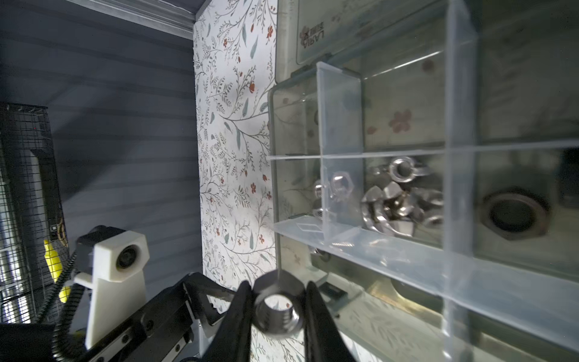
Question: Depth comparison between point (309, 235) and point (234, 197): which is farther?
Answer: point (234, 197)

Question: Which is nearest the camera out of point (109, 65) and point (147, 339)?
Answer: point (147, 339)

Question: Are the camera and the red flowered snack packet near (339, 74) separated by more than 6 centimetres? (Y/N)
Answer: not in frame

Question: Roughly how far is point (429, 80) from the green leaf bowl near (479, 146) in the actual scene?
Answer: no green leaf bowl visible

